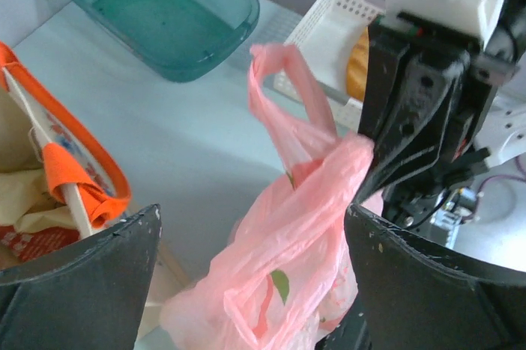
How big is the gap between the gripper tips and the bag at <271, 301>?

Estimated at 0.111 m.

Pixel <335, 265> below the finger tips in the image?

Yes.

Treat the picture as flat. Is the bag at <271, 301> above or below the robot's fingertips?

In the picture, the bag at <271, 301> is below the robot's fingertips.

